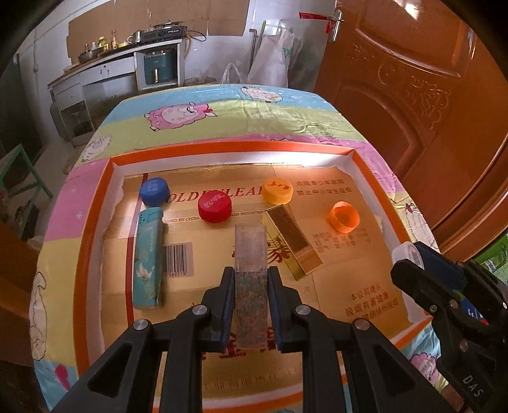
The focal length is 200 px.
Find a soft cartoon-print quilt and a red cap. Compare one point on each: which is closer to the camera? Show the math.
Soft cartoon-print quilt: pixel (214, 112), depth ≈ 29.4 cm
Red cap: pixel (214, 204), depth ≈ 16.3 cm
Depths: 16.3 < 29.4
Closer: red cap
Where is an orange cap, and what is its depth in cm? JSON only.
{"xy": [343, 217], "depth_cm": 17.6}
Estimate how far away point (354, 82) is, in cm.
53.4
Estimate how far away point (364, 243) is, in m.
0.175
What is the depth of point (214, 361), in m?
0.109
